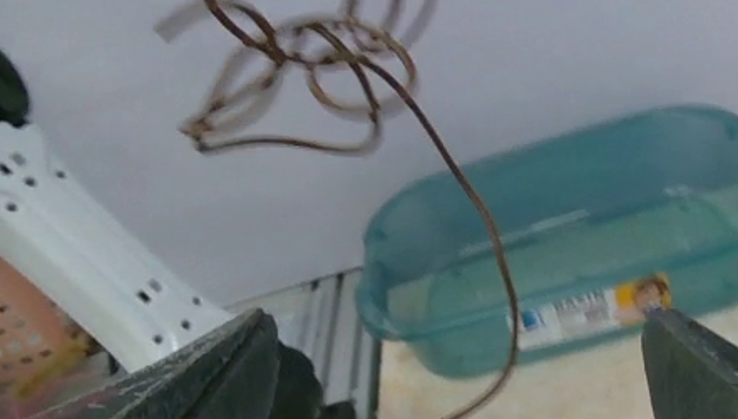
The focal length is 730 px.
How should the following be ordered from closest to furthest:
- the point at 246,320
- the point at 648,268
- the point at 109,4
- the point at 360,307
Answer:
the point at 246,320 → the point at 648,268 → the point at 360,307 → the point at 109,4

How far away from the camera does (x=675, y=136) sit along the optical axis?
2.212 ft

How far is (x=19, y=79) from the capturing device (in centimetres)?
47.0

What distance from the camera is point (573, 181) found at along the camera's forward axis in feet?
2.342

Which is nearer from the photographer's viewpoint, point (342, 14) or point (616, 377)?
point (616, 377)

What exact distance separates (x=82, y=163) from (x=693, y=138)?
1.985ft

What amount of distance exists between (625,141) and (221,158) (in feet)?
1.327

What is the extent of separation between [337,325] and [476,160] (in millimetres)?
218

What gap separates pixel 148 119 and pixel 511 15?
0.365 meters

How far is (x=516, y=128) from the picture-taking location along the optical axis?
71.9 cm

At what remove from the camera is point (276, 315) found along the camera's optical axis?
0.791 m

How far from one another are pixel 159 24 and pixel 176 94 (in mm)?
67

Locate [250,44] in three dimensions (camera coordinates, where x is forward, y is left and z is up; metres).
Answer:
(0.683, 0.104, 0.149)

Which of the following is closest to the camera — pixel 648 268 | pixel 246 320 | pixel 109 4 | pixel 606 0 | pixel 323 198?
pixel 246 320

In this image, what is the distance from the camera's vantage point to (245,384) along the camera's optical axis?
13.0 centimetres

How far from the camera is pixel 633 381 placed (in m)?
0.524

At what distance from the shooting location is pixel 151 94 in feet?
2.402

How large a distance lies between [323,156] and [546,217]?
0.235 m

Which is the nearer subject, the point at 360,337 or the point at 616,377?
the point at 616,377

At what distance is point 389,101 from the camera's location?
2.349 ft

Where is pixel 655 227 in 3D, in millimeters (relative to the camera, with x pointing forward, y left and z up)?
(669, -278, -17)

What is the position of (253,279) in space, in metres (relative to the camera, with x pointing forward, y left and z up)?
(0.830, 0.123, -0.077)

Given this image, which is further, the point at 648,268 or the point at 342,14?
the point at 342,14
